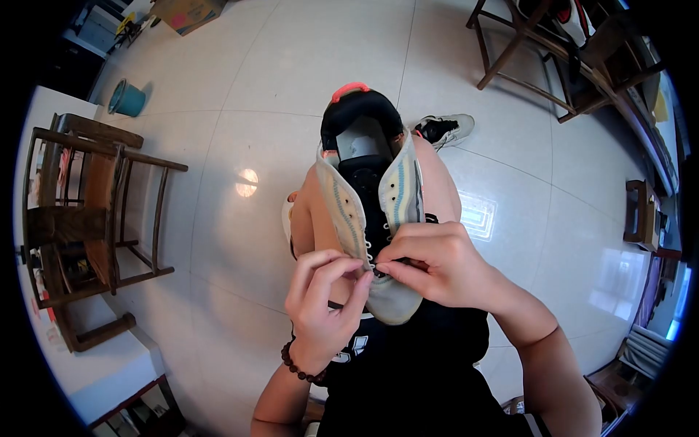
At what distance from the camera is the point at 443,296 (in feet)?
0.649

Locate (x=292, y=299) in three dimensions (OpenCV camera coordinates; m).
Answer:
(-0.063, 0.087, 0.208)

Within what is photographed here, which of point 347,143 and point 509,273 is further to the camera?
point 509,273

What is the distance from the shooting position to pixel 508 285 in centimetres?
22.3

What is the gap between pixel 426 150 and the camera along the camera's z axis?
12.09 inches

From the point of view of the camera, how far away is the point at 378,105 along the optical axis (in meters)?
0.186

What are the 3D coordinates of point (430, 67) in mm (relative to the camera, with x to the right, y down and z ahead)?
(319, -614, 757)

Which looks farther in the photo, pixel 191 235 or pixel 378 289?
pixel 191 235

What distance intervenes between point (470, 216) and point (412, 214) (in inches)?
25.19

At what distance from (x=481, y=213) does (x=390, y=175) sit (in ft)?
2.336

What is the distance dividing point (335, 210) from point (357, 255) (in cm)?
5.3

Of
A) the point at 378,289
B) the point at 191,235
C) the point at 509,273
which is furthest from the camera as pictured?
the point at 191,235

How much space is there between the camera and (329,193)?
212 mm

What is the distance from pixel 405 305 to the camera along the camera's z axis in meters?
0.269

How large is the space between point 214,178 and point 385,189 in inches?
35.77

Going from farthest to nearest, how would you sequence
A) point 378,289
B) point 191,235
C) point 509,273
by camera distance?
point 191,235 → point 509,273 → point 378,289

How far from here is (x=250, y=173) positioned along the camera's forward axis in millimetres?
818

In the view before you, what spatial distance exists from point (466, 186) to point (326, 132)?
2.322 ft

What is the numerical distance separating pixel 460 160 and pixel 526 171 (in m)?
0.337

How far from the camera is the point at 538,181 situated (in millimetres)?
738

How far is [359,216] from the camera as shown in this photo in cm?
20.4

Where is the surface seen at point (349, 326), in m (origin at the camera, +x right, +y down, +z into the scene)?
(-0.006, 0.123, 0.223)
